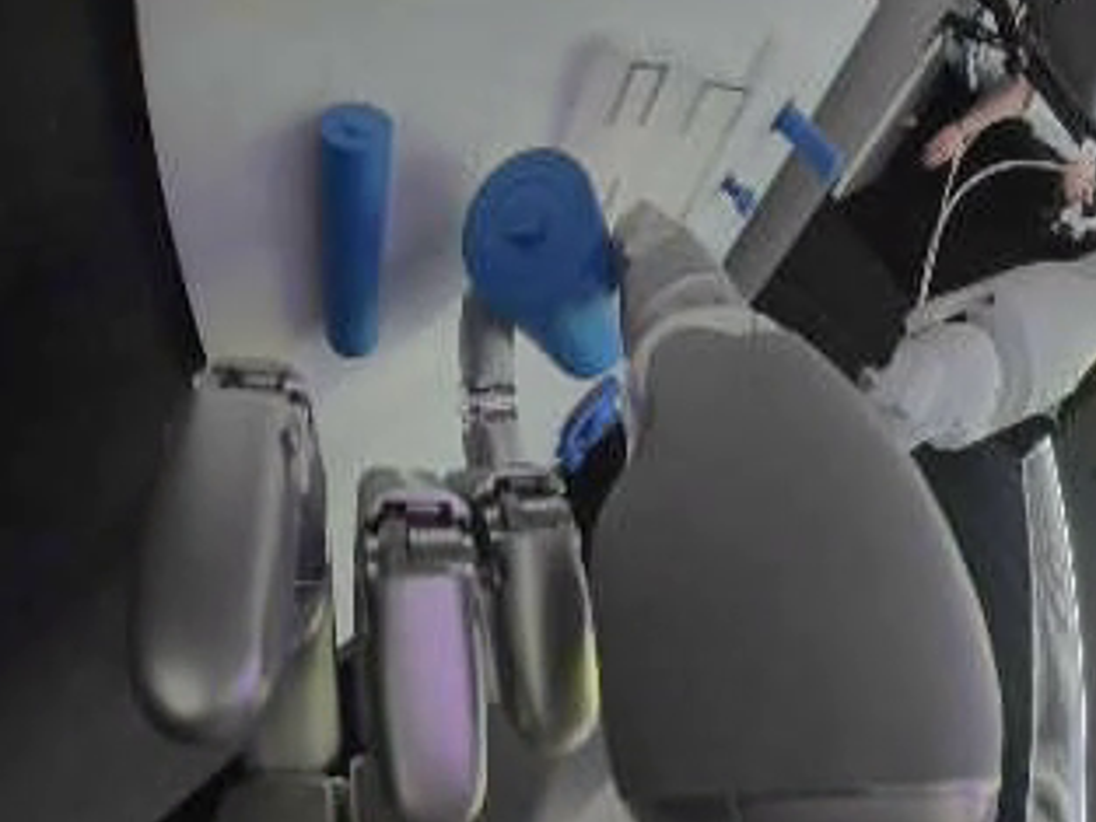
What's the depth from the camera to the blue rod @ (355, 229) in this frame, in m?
0.083 metres

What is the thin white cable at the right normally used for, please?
Carrying power or data

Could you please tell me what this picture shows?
A grey robotic hand is reaching over a white surface with blue objects on it, including an upright cylinder and a rounded piece near its fingers.

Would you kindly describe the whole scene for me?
Grey mechanical fingers fill the lower part of the view, with a pale work surface beyond them holding several blue pieces. A white cable and some other equipment can be seen at the right, along with what looks like part of a person's hand. The left edge of the picture is dark.

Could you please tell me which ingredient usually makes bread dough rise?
Yeast

